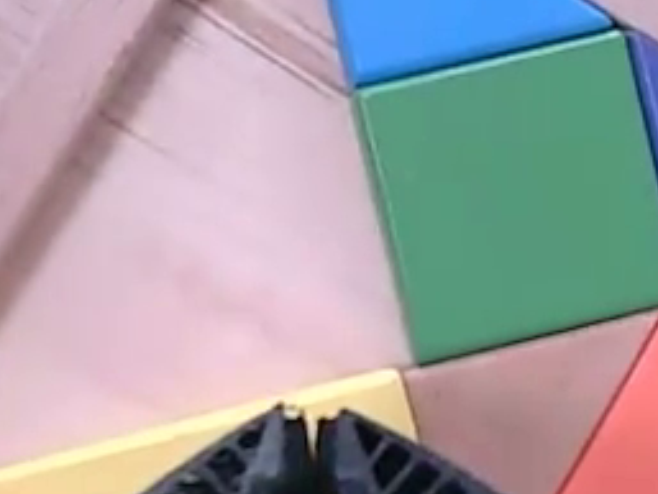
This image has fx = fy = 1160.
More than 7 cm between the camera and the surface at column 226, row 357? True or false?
true
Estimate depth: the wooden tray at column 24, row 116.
Estimated at 15.1 cm.
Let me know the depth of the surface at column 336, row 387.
It's about 14.8 cm away.
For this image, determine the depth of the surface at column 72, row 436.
That's 14.7 cm.
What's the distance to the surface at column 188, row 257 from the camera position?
The depth is 14.8 cm.
